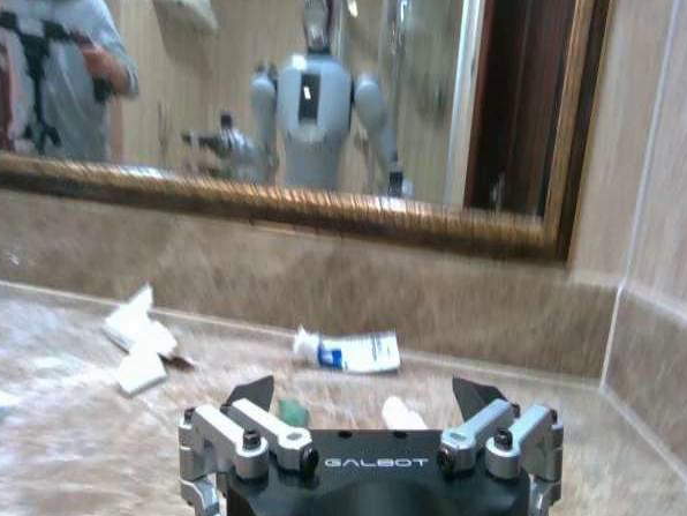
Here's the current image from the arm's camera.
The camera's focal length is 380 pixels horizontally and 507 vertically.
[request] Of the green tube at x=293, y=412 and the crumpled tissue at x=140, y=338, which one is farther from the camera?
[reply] The crumpled tissue
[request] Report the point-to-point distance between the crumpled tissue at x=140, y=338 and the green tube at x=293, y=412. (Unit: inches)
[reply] Approximately 9.3 inches
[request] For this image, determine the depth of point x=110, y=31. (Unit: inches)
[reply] Approximately 56.0 inches
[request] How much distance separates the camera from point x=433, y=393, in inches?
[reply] Approximately 19.8 inches
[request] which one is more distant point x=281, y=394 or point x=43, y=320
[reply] Point x=43, y=320
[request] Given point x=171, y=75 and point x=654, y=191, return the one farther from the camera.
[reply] Point x=171, y=75
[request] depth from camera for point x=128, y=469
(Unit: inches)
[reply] Approximately 13.3 inches
